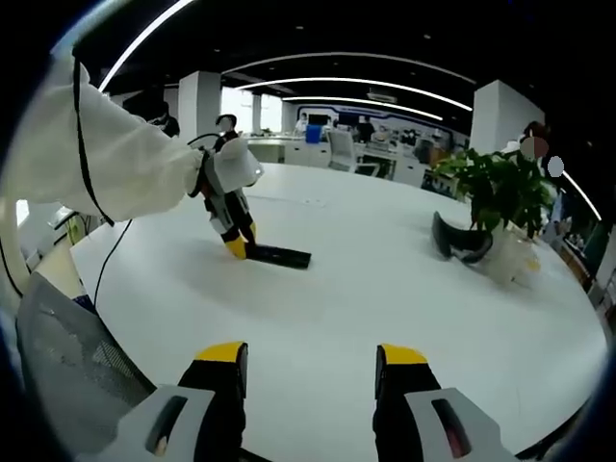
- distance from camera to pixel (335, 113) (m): 5.031
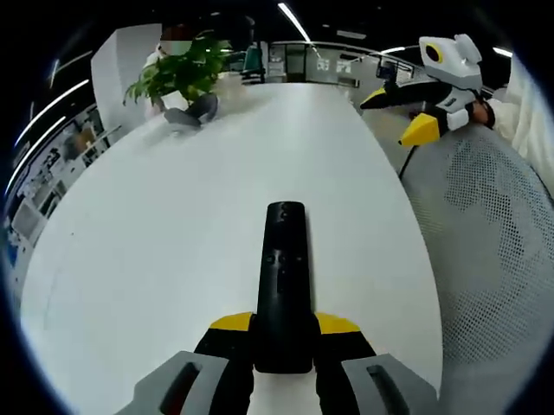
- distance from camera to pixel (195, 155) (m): 0.294
